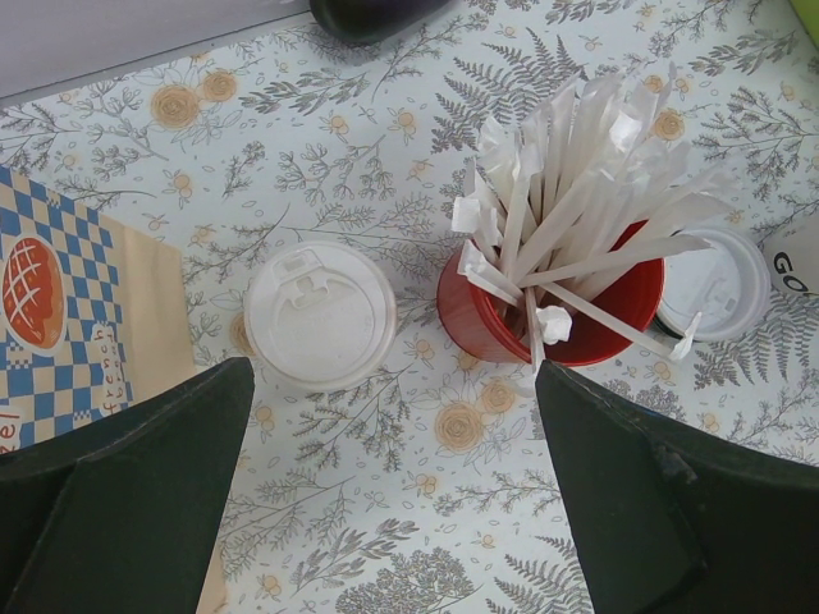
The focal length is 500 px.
Would light from a torch held at the white lid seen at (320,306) have to travel right or left across the picture to reach the red cup?
[A] left [B] right
[B]
To set a cup at the far right of the pair in the image, next to which object should it go, the white lid or the red cup?
[A] the white lid [B] the red cup
[B]
